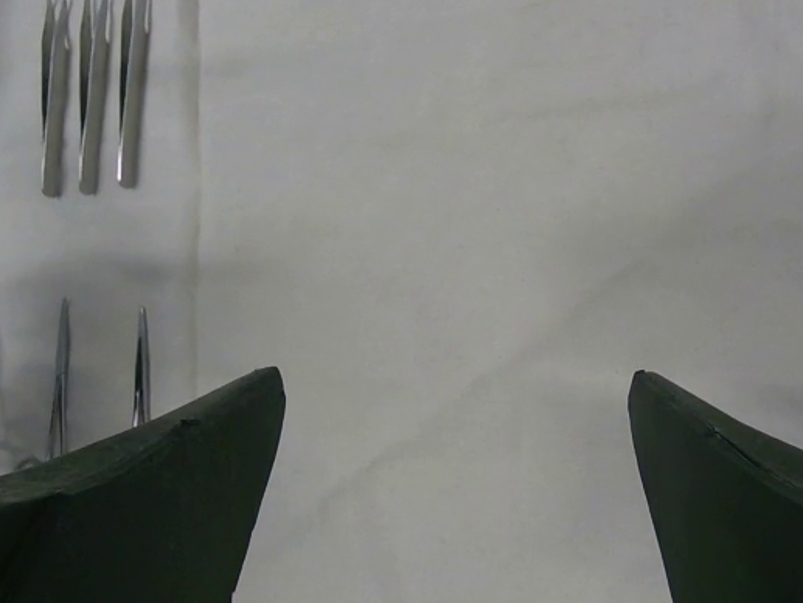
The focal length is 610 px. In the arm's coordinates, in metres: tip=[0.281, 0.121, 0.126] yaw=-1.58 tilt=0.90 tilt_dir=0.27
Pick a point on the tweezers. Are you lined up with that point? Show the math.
Tweezers: pixel (137, 14)
Going straight down, the gripper lands at: (556, 349)
Offset right in the picture ≈ -0.221 m
Offset up in the picture ≈ 0.172 m
Picture right, in the arm's axes = (cos(yaw), sin(yaw)) = (cos(-1.58), sin(-1.58)) = (-0.009, -1.000)
Picture up, in the arm's axes = (-sin(yaw), cos(yaw)) = (1.000, -0.009)
Move = offset right × picture right + offset up × picture up = -0.221 × (-0.009, -1.000) + 0.172 × (1.000, -0.009) = (0.174, 0.219) m
Goal = tip + move = (0.281, 0.121) + (0.174, 0.219) = (0.455, 0.340) m
Length of the move = √(0.174² + 0.219²) = 0.280 m
Lined up (within 0.02 m)? 0.280 ≥ 0.02, so no
